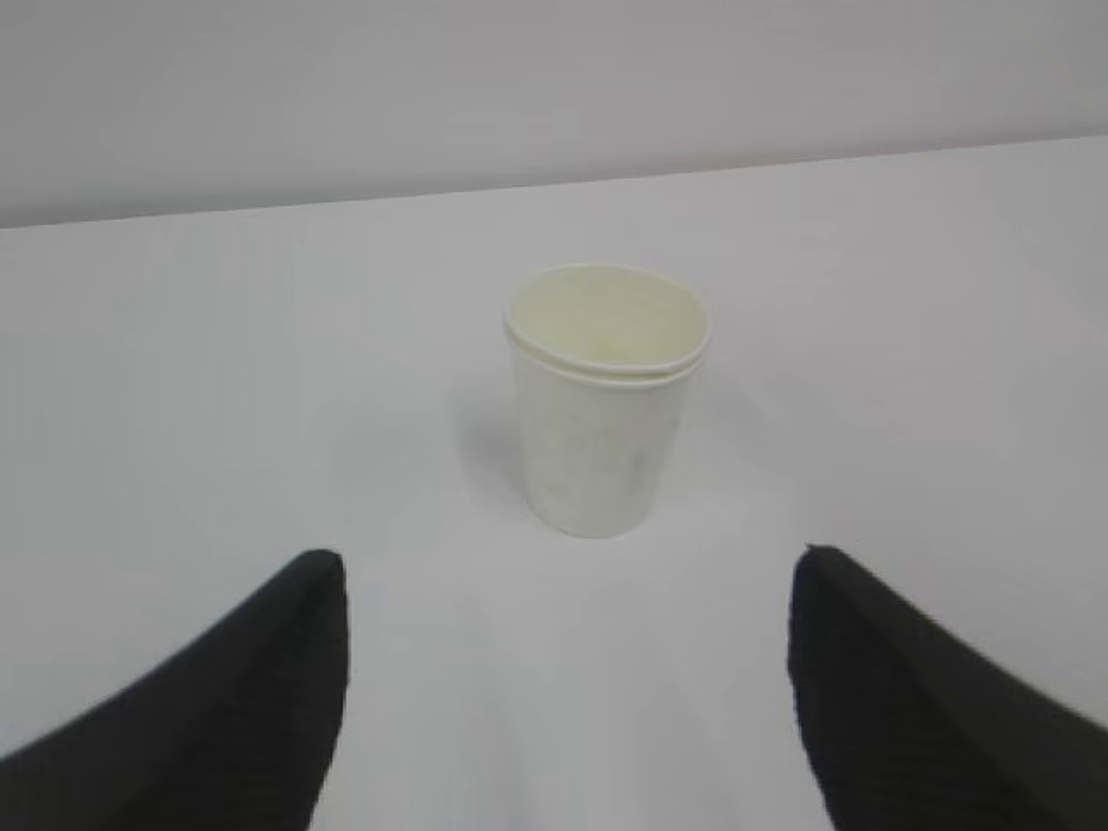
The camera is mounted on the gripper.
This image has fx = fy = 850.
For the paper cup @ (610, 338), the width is 2.4 inches.
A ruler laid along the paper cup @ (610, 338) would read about 4.0 inches.
